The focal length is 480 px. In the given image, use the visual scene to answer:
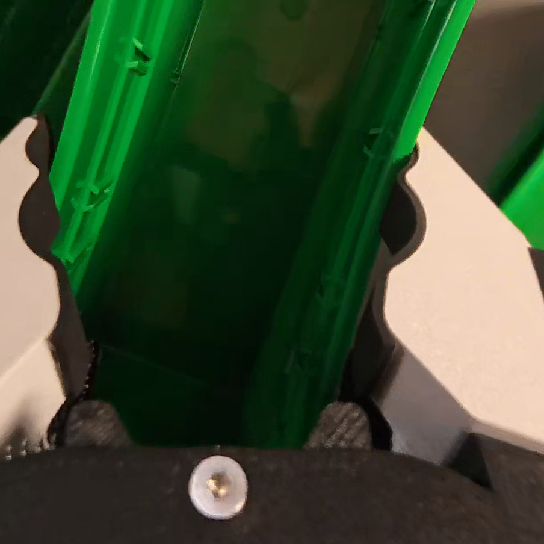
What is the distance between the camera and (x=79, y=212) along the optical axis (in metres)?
0.14

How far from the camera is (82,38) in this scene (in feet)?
0.78

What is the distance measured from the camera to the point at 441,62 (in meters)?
0.11

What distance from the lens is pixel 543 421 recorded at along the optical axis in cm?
7.2

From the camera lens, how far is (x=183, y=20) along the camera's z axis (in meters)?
0.17

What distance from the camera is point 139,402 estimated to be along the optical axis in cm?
21.9

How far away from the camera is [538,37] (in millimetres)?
291

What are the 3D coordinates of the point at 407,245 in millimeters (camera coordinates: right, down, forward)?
(24, -6, 93)

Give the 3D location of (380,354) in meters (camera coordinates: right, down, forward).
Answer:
(0.015, 0.010, 0.077)

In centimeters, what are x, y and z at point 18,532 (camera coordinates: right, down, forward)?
(-2.5, 2.4, 5.2)

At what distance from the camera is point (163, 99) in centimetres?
18.9

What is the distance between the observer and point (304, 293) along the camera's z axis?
0.19 m
